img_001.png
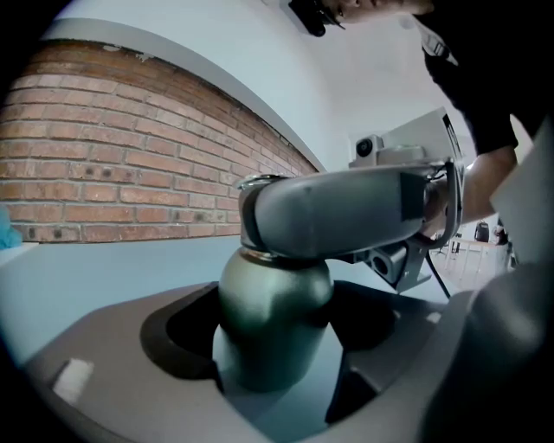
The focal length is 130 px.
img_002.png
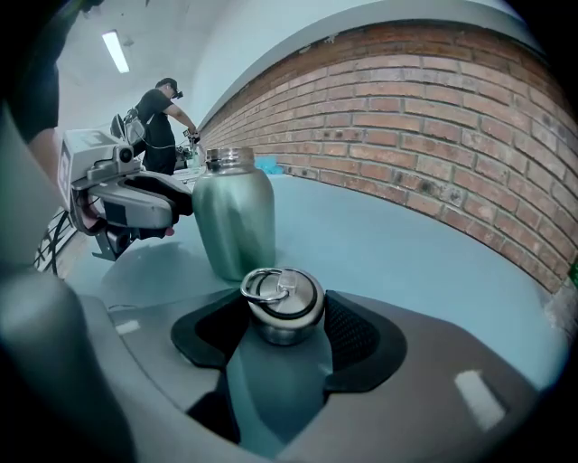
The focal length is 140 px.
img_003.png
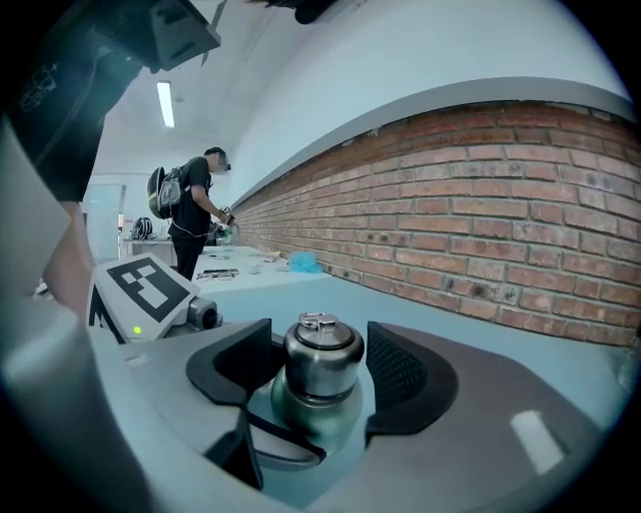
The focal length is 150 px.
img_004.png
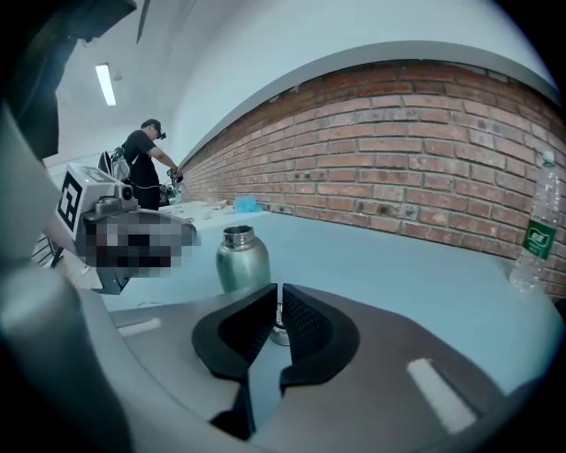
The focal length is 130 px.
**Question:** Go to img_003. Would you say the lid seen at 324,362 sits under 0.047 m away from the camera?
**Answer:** no

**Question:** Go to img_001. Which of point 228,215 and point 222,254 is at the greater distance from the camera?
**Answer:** point 228,215

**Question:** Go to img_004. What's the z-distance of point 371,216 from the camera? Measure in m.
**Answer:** 0.442 m

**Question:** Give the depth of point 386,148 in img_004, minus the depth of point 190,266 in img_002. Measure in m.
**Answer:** 0.211 m

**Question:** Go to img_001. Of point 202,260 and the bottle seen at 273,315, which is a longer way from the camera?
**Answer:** point 202,260

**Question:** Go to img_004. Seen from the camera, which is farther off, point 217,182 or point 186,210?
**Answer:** point 217,182

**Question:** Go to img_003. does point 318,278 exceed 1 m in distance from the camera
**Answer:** no

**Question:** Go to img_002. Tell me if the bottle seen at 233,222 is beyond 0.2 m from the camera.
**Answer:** no

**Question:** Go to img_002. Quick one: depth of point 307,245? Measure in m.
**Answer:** 0.192 m

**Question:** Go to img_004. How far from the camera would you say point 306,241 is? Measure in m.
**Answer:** 0.399 m

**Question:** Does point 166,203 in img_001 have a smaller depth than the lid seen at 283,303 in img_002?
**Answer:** no

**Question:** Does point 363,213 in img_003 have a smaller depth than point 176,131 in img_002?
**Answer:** yes

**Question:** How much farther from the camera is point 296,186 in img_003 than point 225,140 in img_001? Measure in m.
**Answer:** 0.481 m

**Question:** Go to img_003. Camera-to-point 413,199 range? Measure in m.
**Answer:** 0.440 m

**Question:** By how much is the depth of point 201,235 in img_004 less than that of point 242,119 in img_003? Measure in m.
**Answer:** 1.715 m

